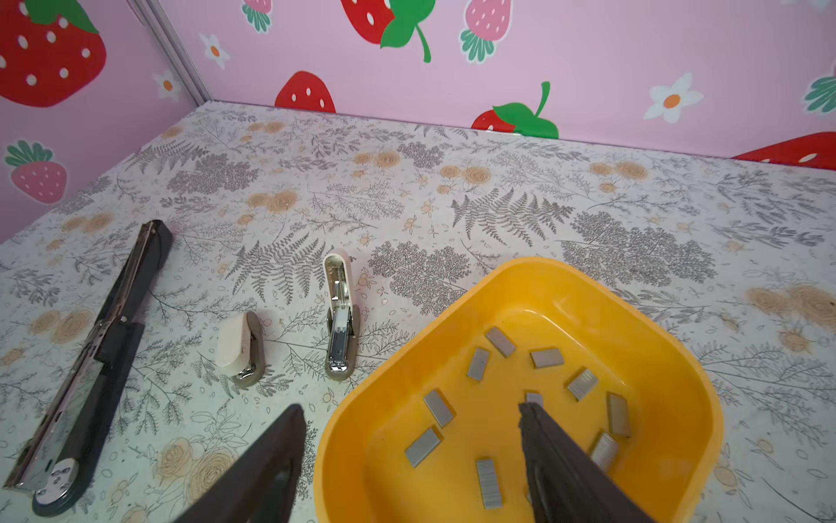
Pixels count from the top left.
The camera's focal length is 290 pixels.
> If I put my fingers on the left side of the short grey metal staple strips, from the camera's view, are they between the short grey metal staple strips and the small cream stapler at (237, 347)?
yes
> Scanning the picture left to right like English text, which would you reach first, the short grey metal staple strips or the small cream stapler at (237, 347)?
the small cream stapler
